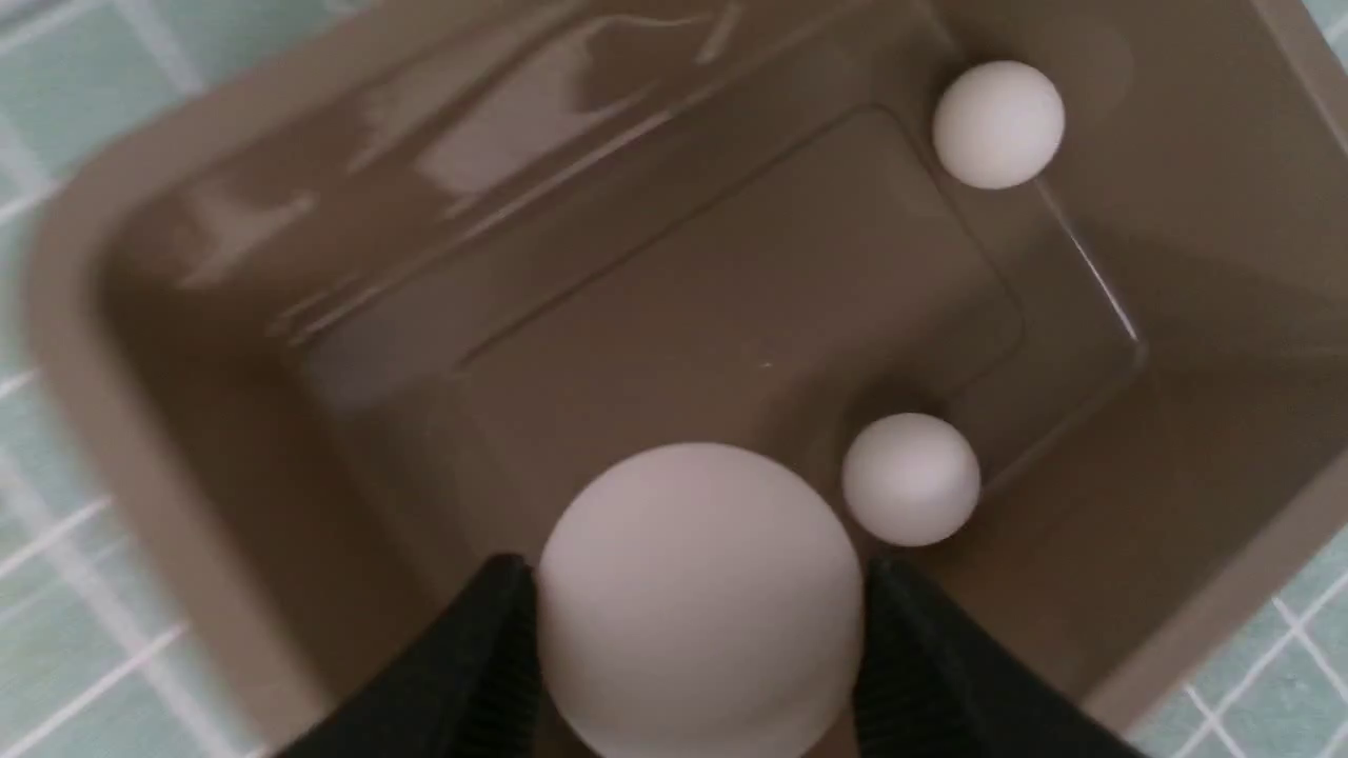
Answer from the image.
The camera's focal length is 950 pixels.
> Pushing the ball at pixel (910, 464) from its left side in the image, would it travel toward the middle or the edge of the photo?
the edge
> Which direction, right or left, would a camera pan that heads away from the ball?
left
